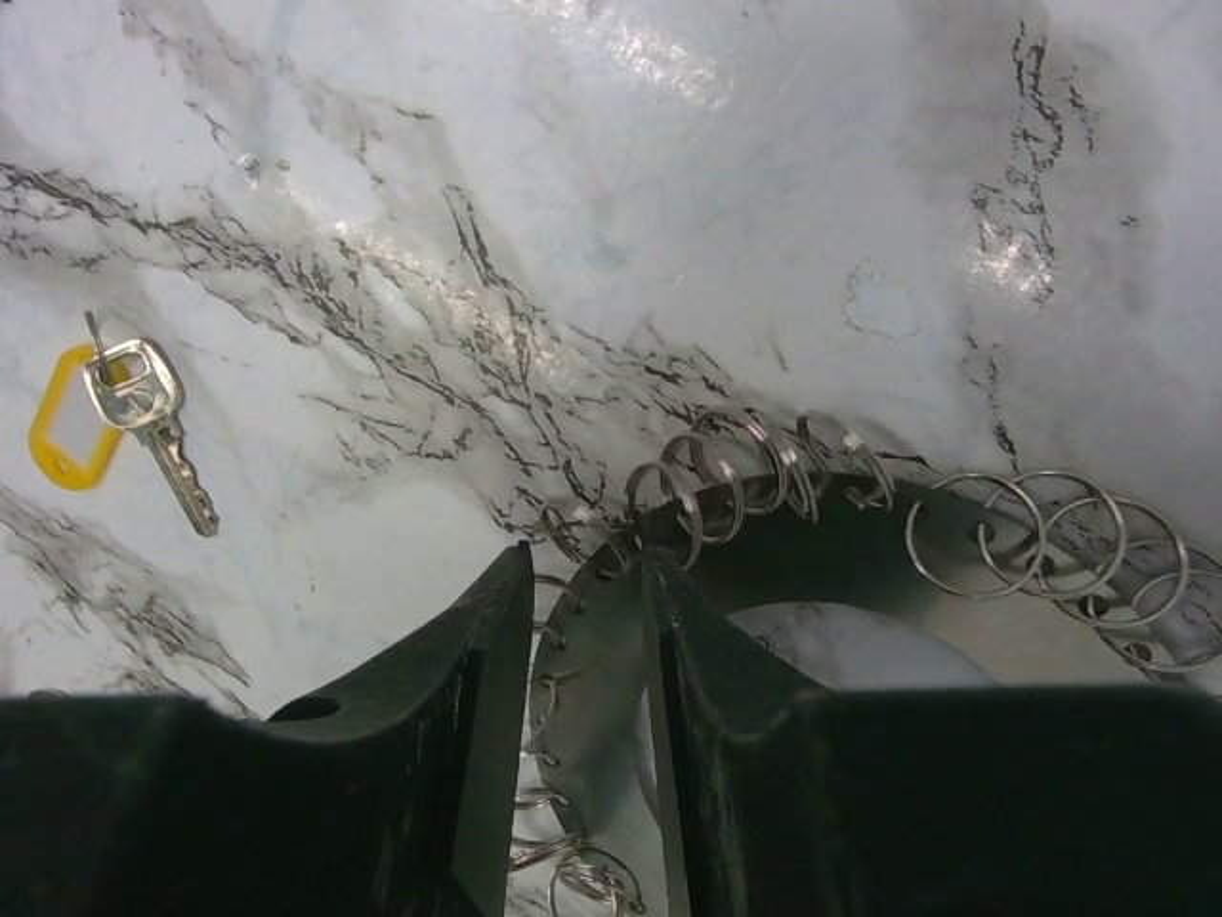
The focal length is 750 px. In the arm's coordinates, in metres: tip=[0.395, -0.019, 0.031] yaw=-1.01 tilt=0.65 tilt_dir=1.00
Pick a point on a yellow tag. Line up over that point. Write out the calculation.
Yellow tag: at (79, 472)
Going straight down, the gripper lands at: (610, 532)
Error right in the image ≈ -0.160 m
Error up in the image ≈ 0.000 m
Image right, in the arm's axes = (cos(yaw), sin(yaw)) = (cos(-1.01), sin(-1.01)) = (0.532, -0.847)
Image up, in the arm's axes = (-sin(yaw), cos(yaw)) = (0.847, 0.532)
Move = error right · image right + error up · image up = -0.160 · (0.532, -0.847) + 0.000 · (0.847, 0.532) = (-0.085, 0.136) m
Goal = tip + move = (0.395, -0.019) + (-0.085, 0.136) = (0.310, 0.117) m
Distance to move = √((-0.085)² + 0.136²) = 0.160 m
Lined up already (within 0.02 m)? 0.160 ≥ 0.02, so no
